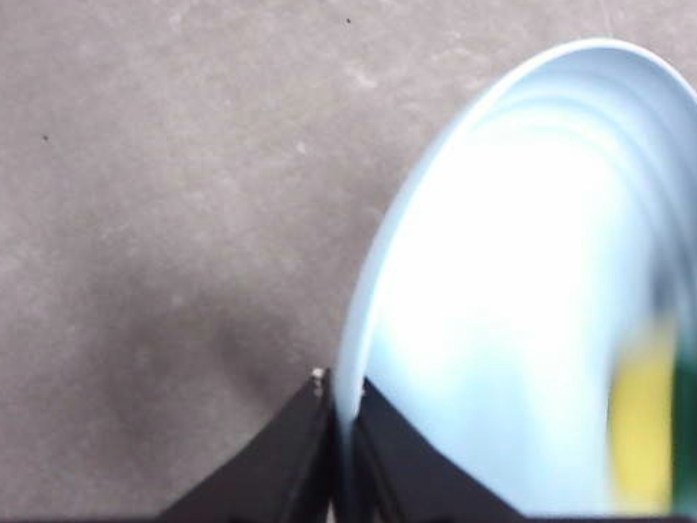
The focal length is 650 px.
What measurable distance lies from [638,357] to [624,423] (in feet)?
0.07

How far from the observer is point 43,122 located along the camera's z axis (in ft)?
1.37

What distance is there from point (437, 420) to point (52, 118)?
1.182ft

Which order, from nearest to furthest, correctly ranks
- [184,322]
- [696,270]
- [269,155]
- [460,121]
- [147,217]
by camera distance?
[460,121] → [696,270] → [184,322] → [147,217] → [269,155]

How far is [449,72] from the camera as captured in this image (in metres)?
0.48

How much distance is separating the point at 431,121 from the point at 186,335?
0.23m

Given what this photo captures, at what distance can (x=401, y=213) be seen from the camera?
13.2cm

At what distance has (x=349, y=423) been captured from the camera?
0.11 metres

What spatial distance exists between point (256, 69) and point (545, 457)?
14.15 inches

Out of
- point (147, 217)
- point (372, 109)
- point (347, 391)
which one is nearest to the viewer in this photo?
point (347, 391)

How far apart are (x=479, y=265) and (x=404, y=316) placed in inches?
1.16

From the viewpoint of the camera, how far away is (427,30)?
1.655 ft

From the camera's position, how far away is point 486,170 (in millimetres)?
169

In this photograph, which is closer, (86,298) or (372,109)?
(86,298)

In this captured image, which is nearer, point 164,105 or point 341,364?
point 341,364

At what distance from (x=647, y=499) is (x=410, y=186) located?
13.6cm

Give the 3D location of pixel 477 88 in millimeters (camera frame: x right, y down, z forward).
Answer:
(95, -127, 481)

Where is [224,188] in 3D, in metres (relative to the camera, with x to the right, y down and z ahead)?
(-0.078, -0.046, 0.409)

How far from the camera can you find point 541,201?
0.601 ft

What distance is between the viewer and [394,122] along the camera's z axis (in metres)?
0.45

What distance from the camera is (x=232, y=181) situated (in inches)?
16.23

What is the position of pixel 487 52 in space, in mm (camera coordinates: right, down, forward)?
(106, -160, 500)
